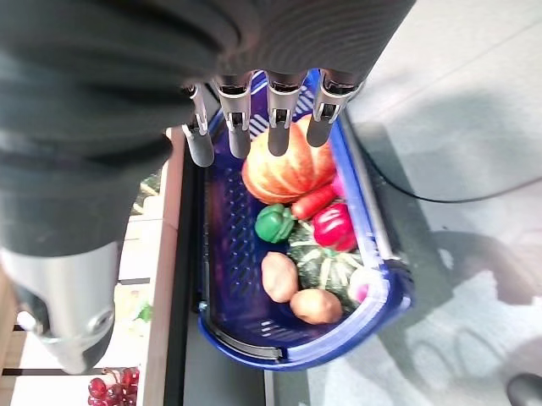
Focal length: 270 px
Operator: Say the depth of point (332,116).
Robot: ~153 mm
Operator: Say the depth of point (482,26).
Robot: ~604 mm
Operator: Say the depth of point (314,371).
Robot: ~651 mm
